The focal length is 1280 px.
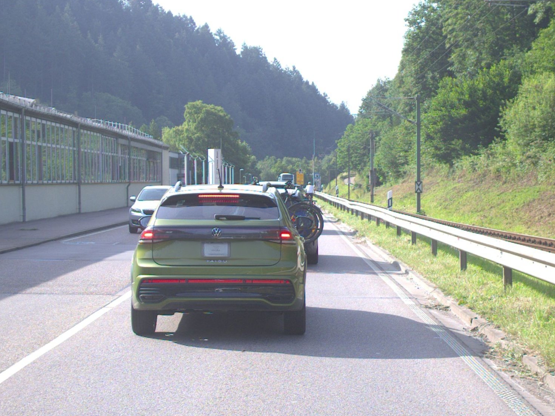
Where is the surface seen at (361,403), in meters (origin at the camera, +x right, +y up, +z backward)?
(0.59, -1.37, -9.00)

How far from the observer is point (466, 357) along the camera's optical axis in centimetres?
1145

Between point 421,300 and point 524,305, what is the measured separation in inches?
117

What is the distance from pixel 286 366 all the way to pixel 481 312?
4527 millimetres

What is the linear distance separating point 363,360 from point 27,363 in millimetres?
2908

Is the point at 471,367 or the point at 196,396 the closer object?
the point at 196,396

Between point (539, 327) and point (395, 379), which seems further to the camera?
point (539, 327)

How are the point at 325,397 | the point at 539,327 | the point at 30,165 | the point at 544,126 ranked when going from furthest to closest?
the point at 544,126, the point at 30,165, the point at 539,327, the point at 325,397

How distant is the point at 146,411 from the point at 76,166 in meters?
45.8

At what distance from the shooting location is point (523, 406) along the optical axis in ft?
29.7

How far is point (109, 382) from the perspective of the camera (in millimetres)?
9828

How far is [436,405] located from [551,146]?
6522 cm

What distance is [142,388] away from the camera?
31.9 ft

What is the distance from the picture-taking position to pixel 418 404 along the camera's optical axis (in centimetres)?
906

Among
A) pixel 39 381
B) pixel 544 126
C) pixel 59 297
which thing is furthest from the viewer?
pixel 544 126

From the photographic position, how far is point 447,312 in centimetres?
1587

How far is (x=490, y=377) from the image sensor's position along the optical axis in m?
10.3

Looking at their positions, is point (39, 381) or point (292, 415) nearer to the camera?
point (292, 415)

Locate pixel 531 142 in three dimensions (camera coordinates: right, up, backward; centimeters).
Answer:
(1498, 383, -7542)

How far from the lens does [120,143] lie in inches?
2630

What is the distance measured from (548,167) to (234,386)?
6477 cm

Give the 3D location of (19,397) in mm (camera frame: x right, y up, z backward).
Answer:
(-1854, -1352, -9205)

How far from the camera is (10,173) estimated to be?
41.1 meters
